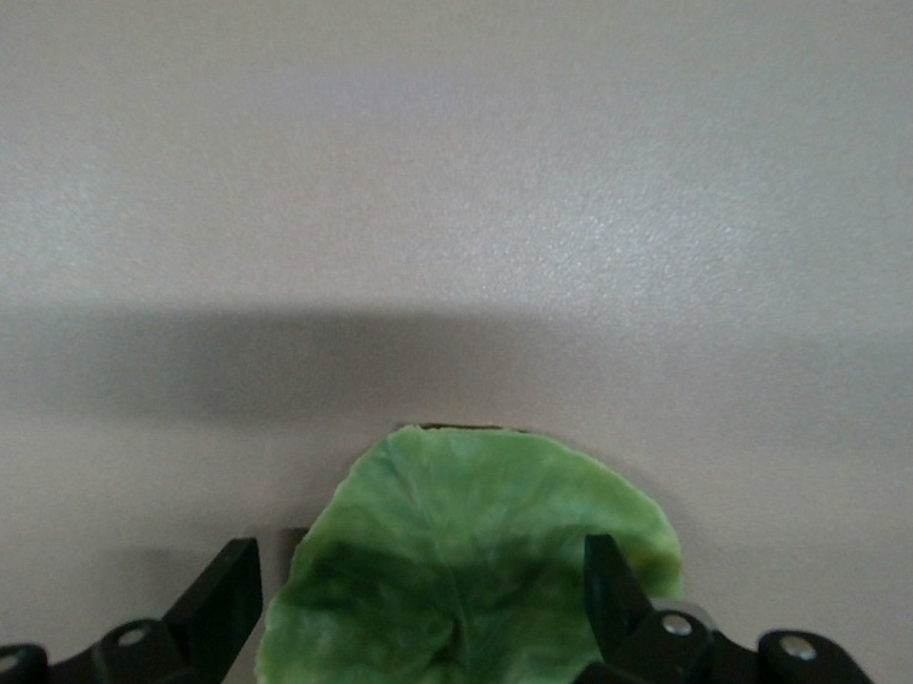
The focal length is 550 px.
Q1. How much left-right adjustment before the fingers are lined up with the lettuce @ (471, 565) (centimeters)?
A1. Right: 1.4 cm

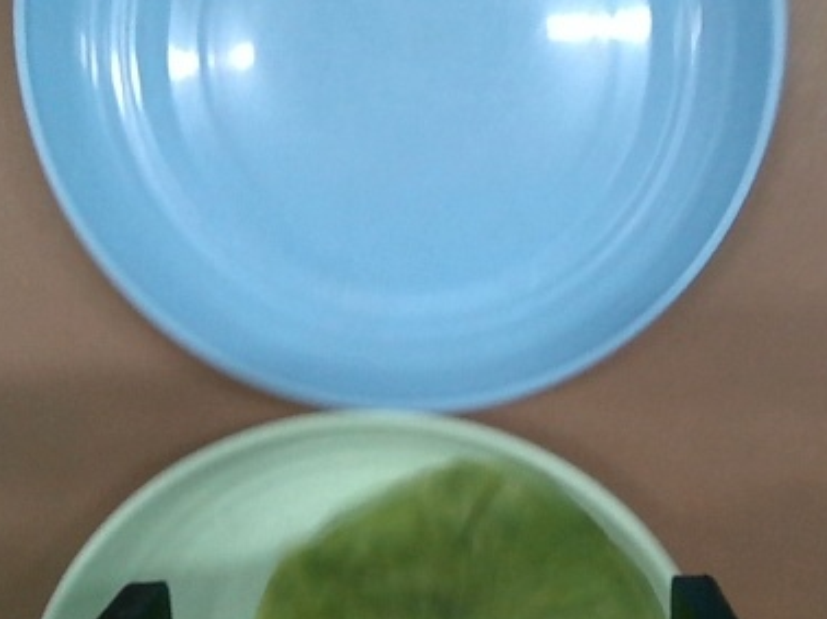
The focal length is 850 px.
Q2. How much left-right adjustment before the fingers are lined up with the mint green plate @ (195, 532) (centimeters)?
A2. Left: 7.0 cm

